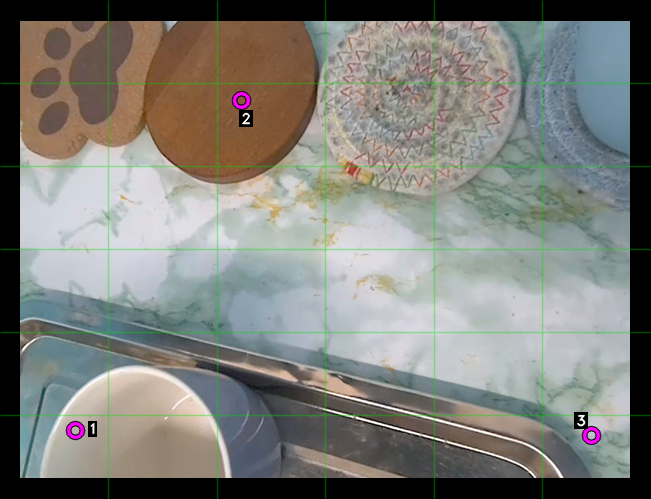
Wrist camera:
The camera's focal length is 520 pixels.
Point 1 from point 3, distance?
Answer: about 0.233m
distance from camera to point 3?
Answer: about 0.248m
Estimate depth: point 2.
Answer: about 0.306m
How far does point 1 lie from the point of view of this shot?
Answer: about 0.207m
